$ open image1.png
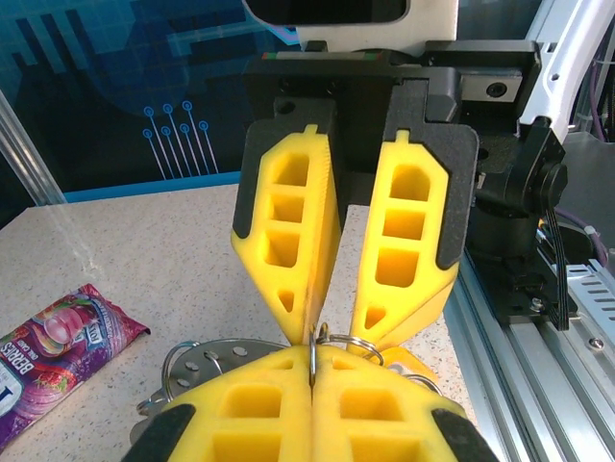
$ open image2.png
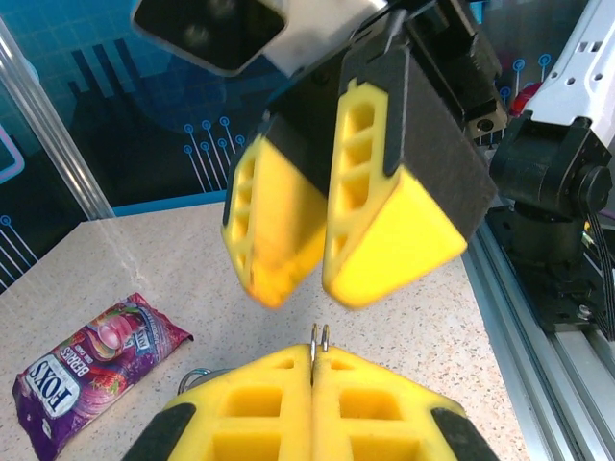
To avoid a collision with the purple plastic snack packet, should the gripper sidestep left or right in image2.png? Right.
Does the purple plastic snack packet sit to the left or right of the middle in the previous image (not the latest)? Left.
